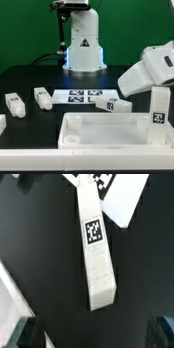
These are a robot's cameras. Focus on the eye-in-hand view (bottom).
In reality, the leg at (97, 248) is 3.0 cm wide.
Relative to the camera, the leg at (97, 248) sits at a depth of 15.4 cm.
